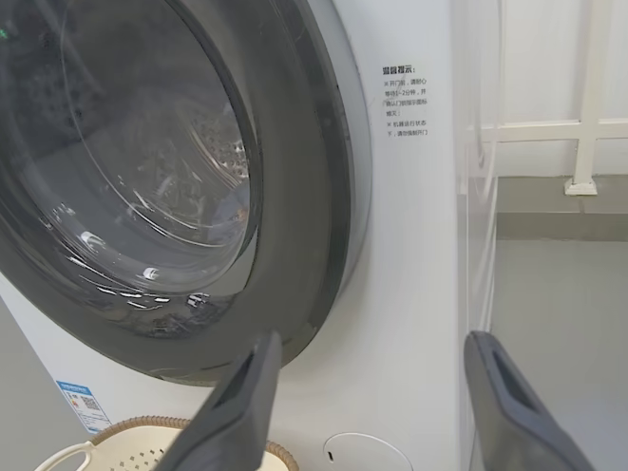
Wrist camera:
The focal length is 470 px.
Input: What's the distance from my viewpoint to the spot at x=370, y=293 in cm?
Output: Approx. 38.0 cm.
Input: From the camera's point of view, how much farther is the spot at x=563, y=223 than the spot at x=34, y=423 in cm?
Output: Approx. 18.4 cm.
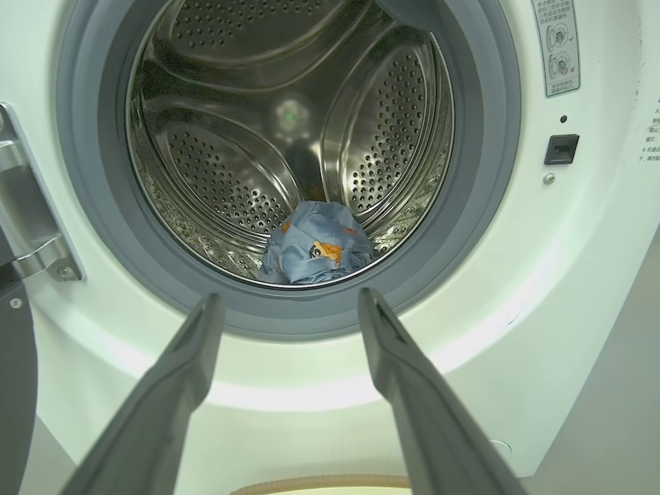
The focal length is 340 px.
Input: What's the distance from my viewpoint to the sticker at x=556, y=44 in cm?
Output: Approx. 21.2 cm.
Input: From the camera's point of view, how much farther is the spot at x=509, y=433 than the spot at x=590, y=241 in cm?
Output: Approx. 12.1 cm.
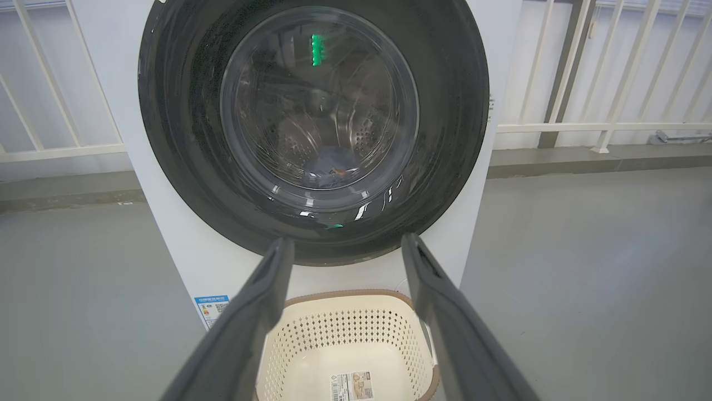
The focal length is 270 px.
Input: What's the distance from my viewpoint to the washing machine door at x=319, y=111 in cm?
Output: Approx. 41.4 cm.
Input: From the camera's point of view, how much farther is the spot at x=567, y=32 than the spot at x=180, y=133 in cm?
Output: Approx. 82.1 cm.
